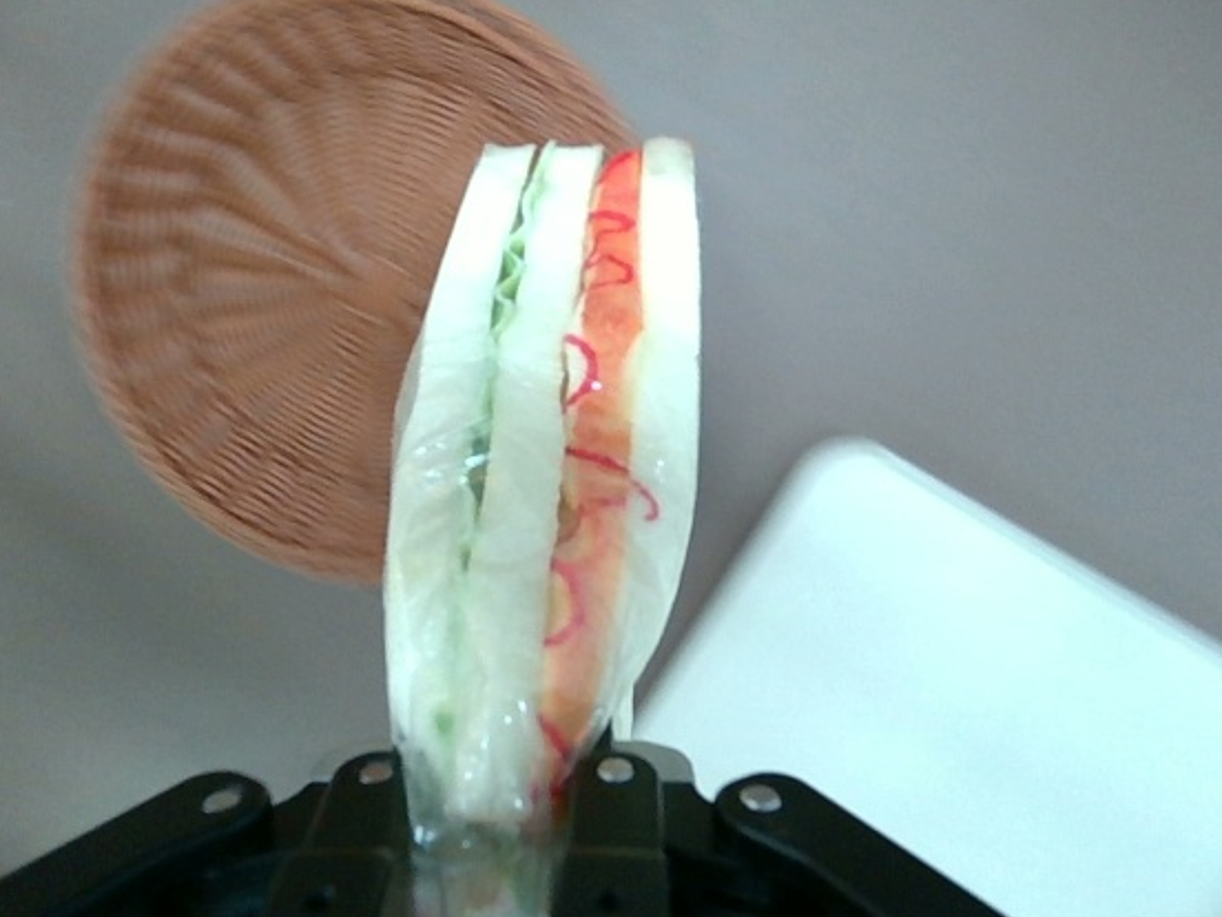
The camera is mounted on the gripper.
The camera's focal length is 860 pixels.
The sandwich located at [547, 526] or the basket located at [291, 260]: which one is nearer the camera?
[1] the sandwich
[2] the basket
[1] the sandwich
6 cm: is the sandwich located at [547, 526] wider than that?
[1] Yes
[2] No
[2] No
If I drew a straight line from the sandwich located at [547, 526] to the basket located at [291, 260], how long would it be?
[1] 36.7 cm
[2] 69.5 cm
[1] 36.7 cm
